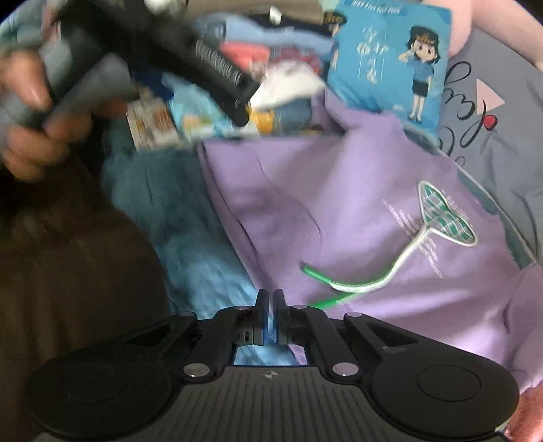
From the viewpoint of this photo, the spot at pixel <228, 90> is 11.8 cm away.
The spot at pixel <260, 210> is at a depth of 24.4 cm.
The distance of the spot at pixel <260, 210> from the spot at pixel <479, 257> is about 33.5 cm.
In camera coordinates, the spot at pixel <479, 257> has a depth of 29.0 cm.
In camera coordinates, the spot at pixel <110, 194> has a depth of 24.1 cm.
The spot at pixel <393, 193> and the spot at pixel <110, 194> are 36.6 cm apart.
